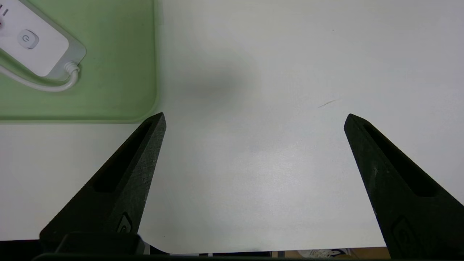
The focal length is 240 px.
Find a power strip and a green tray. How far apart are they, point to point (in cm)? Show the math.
Power strip: pixel (36, 41), depth ≈ 23.0 cm
Green tray: pixel (111, 97), depth ≈ 26.9 cm
Offset across the image ≈ 7.4 cm
Depth offset = 26.9 - 23.0 = 3.9 cm
Total distance = √(offset across the image² + depth offset²) = √(7.4² + 3.9²) = 8.4 cm
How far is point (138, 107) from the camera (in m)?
0.272
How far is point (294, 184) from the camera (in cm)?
29.3
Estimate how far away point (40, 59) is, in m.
0.232
